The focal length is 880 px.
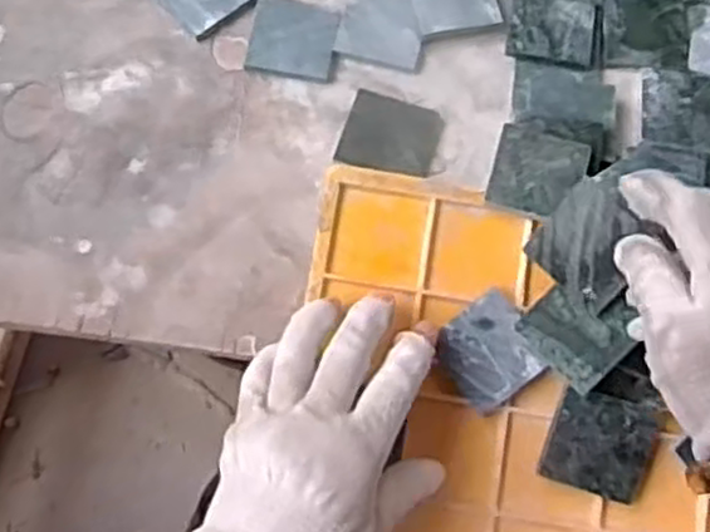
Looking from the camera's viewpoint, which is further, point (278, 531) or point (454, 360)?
point (454, 360)

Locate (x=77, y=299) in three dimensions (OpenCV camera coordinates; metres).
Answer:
(-0.149, 0.018, 0.471)

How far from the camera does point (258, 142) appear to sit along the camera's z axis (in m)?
0.499

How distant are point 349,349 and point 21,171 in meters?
0.219

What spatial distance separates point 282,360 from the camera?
41.8 cm

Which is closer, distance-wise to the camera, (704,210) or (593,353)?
(704,210)

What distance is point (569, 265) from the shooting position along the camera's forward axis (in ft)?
1.423

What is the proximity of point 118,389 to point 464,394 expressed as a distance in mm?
591

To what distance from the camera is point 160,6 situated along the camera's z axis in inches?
20.58

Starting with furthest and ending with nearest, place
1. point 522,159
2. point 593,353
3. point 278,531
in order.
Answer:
1. point 522,159
2. point 593,353
3. point 278,531

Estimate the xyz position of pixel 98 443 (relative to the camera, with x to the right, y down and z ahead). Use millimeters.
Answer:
(-274, 190, 936)

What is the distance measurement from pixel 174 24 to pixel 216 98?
56mm

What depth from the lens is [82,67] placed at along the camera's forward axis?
1.667 ft

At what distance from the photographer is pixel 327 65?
51.1cm

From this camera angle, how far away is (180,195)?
1.602 feet

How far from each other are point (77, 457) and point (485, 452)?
2.021 feet

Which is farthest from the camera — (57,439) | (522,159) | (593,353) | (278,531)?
(57,439)

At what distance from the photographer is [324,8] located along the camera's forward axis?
52.4 cm

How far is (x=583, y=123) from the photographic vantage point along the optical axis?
0.485 m

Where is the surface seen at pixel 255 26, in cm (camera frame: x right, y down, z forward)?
(-5.9, -14.1, 51.9)

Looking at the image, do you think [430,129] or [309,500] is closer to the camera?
[309,500]

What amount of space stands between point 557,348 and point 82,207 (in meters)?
0.265

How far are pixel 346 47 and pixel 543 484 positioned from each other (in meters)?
0.268
